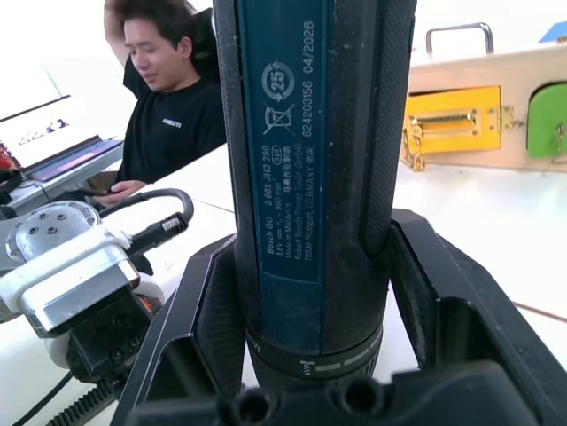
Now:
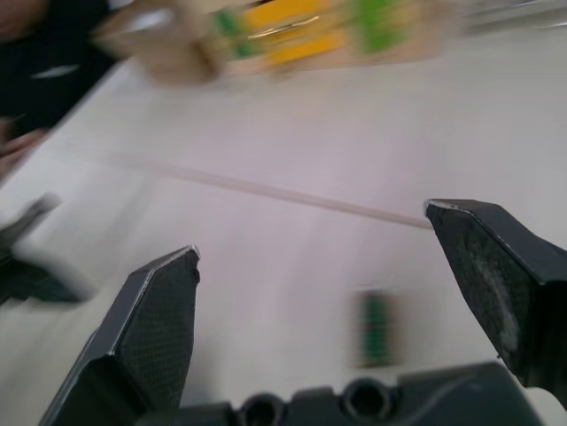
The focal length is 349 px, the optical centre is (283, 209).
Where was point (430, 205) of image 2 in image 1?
on the gripper
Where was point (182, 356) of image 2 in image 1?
on the gripper
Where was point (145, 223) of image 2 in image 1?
hidden
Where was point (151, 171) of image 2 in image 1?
hidden
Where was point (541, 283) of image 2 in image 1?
on the gripper
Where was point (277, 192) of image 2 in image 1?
hidden
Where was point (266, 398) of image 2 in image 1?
on the gripper
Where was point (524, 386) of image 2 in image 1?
on the gripper
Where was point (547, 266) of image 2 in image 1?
on the gripper
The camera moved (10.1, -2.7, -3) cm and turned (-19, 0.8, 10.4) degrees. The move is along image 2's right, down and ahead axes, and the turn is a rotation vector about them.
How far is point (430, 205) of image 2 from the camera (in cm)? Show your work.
In image 1: it moves with the camera, so can't triangulate
Depth by eye ≈ 10.3 cm
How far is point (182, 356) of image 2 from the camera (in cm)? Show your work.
In image 1: it moves with the camera, so can't triangulate
Depth by eye ≈ 8.1 cm
